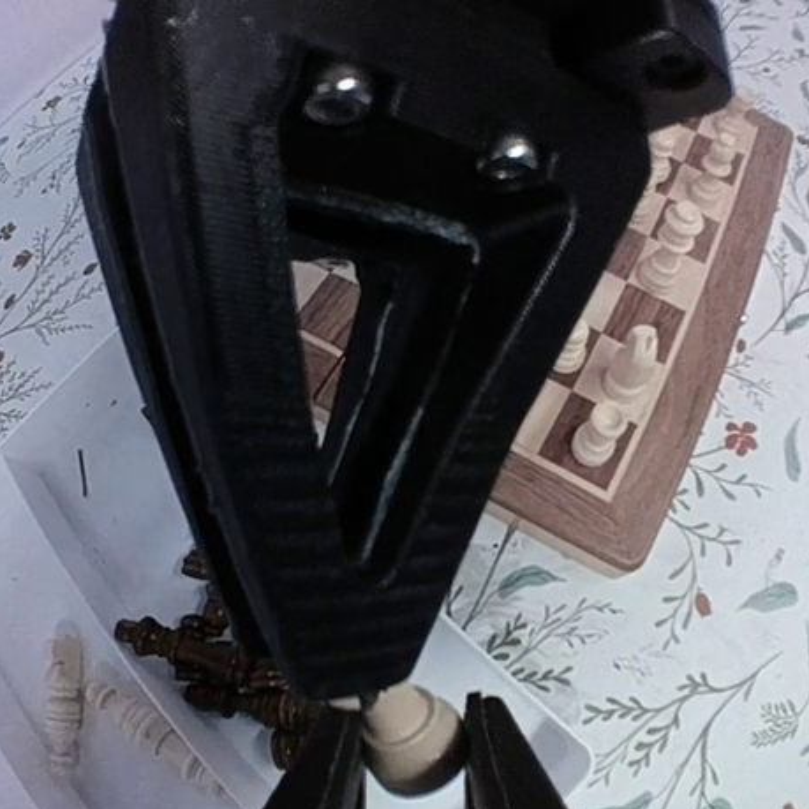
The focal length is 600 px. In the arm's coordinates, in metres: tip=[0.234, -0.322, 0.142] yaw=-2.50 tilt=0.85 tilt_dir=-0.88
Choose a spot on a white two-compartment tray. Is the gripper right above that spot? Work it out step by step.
White two-compartment tray: pixel (62, 538)
Where the gripper would land: (414, 718)
Error right in the image ≈ -0.166 m
Error up in the image ≈ 0.054 m
Image right, in the arm's axes = (cos(yaw), sin(yaw)) = (cos(-2.50), sin(-2.50)) = (-0.801, -0.598)
Image up, in the arm's axes = (-sin(yaw), cos(yaw)) = (0.598, -0.801)
Move = error right * image right + error up * image up = -0.166 * (-0.801, -0.598) + 0.054 * (0.598, -0.801) = (0.165, 0.056) m
Goal = tip + move = (0.234, -0.322) + (0.165, 0.056) = (0.399, -0.266) m
Length of the move = sqrt(0.165^2 + 0.056^2) = 0.174 m
Lined up (within 0.02 m)? 0.174 >= 0.02, so no
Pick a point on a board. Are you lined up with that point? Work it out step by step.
Board: pixel (600, 515)
Where the gripper would land: (414, 718)
Error right in the image ≈ 0.062 m
Error up in the image ≈ 0.061 m
Image right, in the arm's axes = (cos(yaw), sin(yaw)) = (cos(-2.50), sin(-2.50)) = (-0.801, -0.598)
Image up, in the arm's axes = (-sin(yaw), cos(yaw)) = (0.598, -0.801)
Move = error right * image right + error up * image up = 0.062 * (-0.801, -0.598) + 0.061 * (0.598, -0.801) = (-0.013, -0.086) m
Goal = tip + move = (0.234, -0.322) + (-0.013, -0.086) = (0.221, -0.408) m
Length of the move = sqrt((-0.013)^2 + (-0.086)^2) = 0.087 m
Lined up (within 0.02 m)? 0.087 >= 0.02, so no
